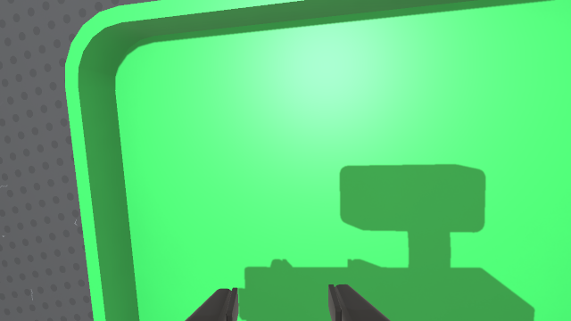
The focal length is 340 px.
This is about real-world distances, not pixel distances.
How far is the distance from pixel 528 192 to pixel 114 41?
0.199m

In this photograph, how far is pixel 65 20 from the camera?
18.2 cm

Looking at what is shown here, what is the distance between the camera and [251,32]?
160 millimetres

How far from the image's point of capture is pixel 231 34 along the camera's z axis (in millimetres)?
162

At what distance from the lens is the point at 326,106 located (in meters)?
0.157

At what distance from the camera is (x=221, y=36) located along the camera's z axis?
0.163m

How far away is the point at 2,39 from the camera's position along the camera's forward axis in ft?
0.630

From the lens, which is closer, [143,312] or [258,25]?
[258,25]

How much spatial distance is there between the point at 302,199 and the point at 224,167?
4.3 centimetres

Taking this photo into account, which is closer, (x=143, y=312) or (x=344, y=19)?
(x=344, y=19)

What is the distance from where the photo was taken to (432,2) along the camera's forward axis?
0.139m

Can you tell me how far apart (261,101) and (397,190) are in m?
0.076

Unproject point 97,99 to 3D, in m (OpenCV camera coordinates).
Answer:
(-0.092, -0.030, 0.166)

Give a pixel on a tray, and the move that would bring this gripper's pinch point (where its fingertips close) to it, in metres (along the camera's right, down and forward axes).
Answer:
(326, 157), offset (0.020, -0.047, 0.049)

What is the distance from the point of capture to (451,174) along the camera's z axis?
15.0 centimetres

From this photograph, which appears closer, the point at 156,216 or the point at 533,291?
the point at 533,291

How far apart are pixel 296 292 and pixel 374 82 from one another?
0.109m

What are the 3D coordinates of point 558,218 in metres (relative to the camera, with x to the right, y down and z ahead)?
(0.116, 0.025, 0.144)
